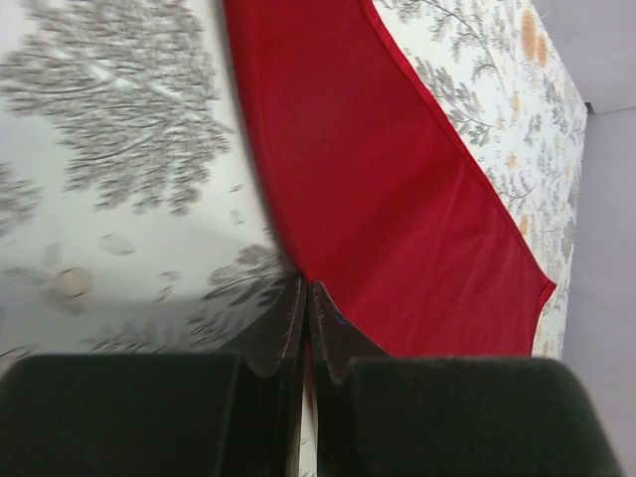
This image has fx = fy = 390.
Along the viewing direction, how far away is pixel [273, 349], in centimetres? Tell me briefly. Pixel [273, 349] appears at a camera distance of 8 cm.
Determine whether pixel [313, 271] is positioned at a distance of less than 20 cm from the camera. Yep.
Is pixel [109, 40] less than 4 cm away from where the picture was taken? Nope.
What depth does the camera see pixel [198, 305] at, in centimetres? Answer in a sentence. The estimated depth of pixel [198, 305] from the camera is 12 cm.
whether pixel [258, 287] is farther from the viewer than pixel [139, 62] Yep.
Give the depth of pixel [142, 187] relative to the camera. (in centimetres) Tell me briefly. The image puts pixel [142, 187] at a depth of 11 cm.
